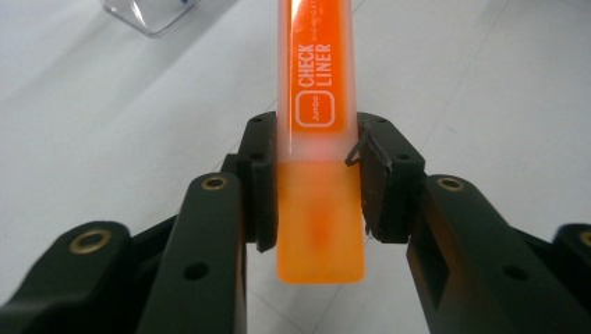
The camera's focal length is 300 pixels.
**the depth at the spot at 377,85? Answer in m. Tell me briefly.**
Depth: 0.20 meters.

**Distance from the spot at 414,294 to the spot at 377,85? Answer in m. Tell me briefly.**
Roughly 0.13 meters.

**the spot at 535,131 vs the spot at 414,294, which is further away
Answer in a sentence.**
The spot at 535,131, it's more distant.

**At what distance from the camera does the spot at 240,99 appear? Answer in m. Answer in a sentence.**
It's roughly 0.19 meters from the lens.

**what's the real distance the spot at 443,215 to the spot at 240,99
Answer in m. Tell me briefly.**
Somewhere around 0.16 meters.

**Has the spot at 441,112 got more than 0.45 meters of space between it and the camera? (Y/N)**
N

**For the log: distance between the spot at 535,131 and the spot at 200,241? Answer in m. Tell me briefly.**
Best guess: 0.22 meters.

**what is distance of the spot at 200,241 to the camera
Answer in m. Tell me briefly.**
Estimated at 0.06 meters.

